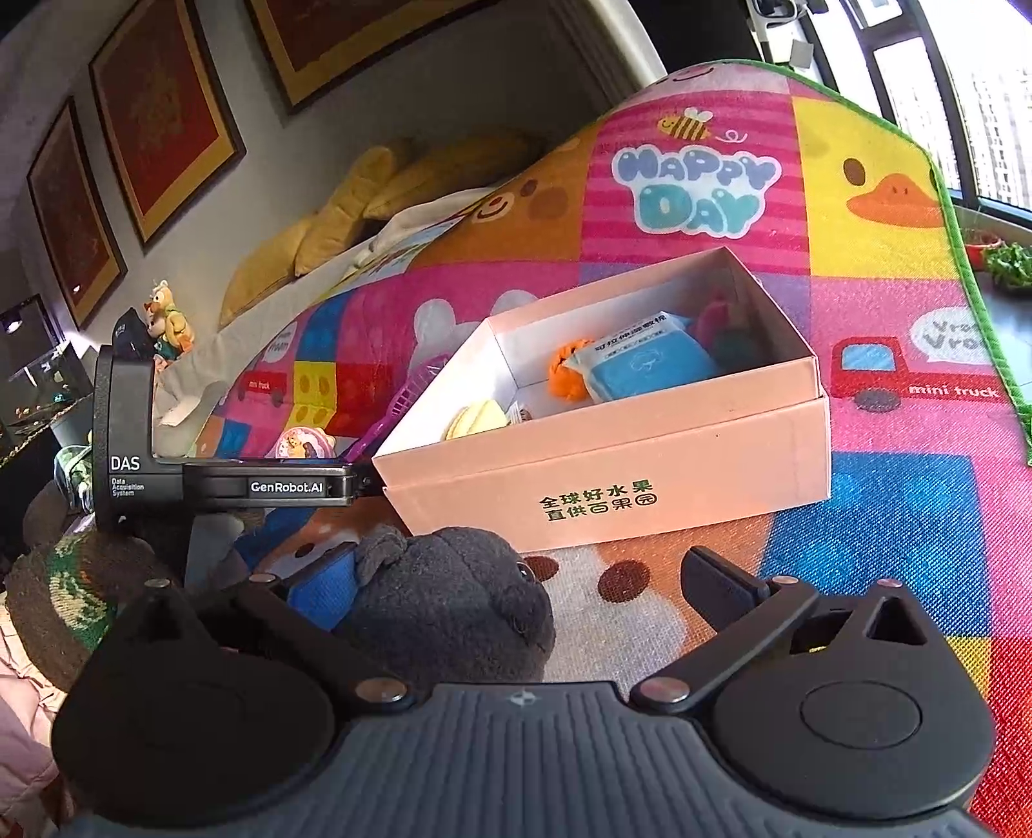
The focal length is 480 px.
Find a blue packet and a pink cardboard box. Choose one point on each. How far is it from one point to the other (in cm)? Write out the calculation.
Blue packet: at (650, 356), depth ≈ 24.0 cm
Pink cardboard box: at (743, 443), depth ≈ 16.6 cm
Difference across the image ≈ 4.7 cm
Depth difference = 24.0 - 16.6 = 7.4 cm
Straight-line distance = √(difference across the image² + depth difference²) = √(4.7² + 7.4²) = 8.8 cm
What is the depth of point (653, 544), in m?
0.20
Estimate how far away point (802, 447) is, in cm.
16.2
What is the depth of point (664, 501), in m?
0.19
